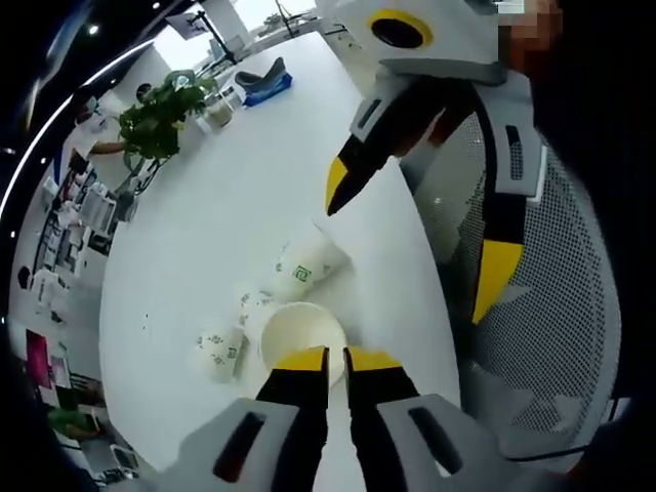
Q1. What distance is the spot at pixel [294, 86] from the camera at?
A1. 541 millimetres

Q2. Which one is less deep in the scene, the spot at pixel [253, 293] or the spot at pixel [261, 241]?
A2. The spot at pixel [253, 293]

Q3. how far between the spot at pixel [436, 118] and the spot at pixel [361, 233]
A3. 180 millimetres

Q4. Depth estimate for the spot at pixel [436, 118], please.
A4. 136 millimetres

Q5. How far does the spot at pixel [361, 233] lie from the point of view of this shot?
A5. 289 millimetres

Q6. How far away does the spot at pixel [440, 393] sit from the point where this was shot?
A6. 184 millimetres

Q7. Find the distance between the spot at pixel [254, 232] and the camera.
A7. 342 millimetres

